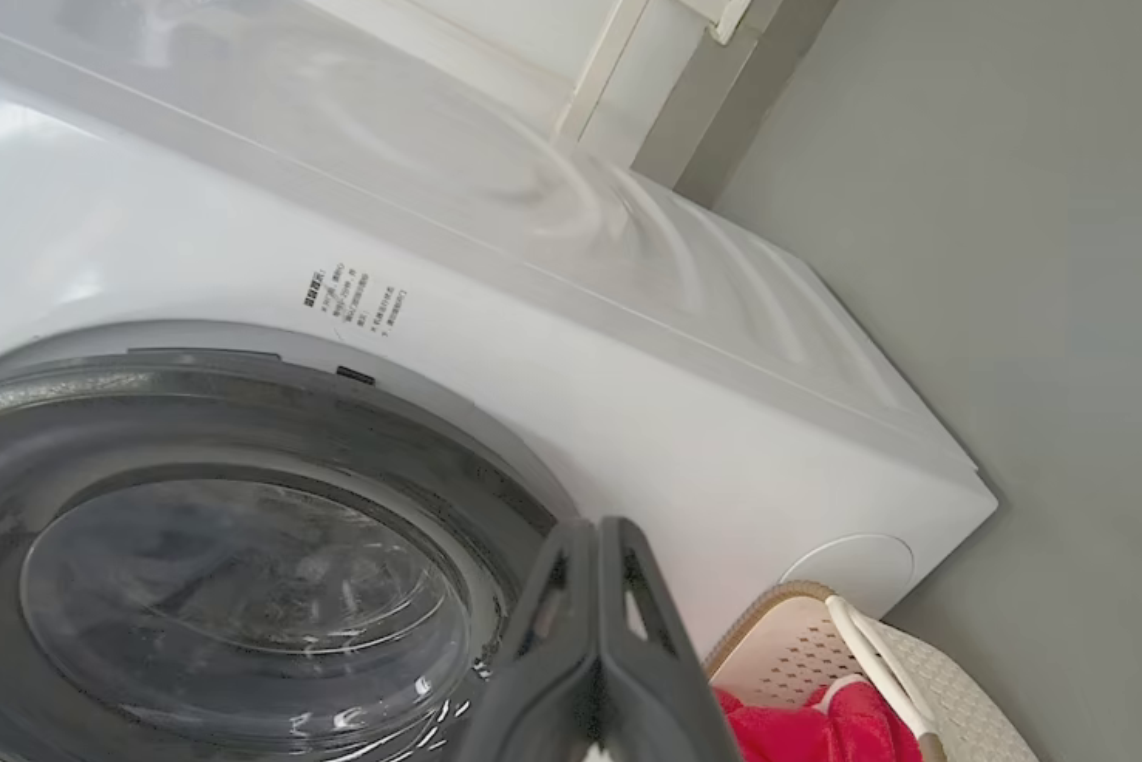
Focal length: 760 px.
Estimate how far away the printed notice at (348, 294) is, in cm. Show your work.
Actual size ≈ 4.9 cm
Edge pixels: (310, 278), (400, 316)
Size in the image = √((400 − 310)² + (316 − 278)²) = 98 px
Depth = focal length × actual size / size in the image = 760 × 4.9 / 98 = 38.0 cm
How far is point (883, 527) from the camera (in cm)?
52.9
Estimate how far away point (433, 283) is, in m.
0.405
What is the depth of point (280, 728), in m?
0.640
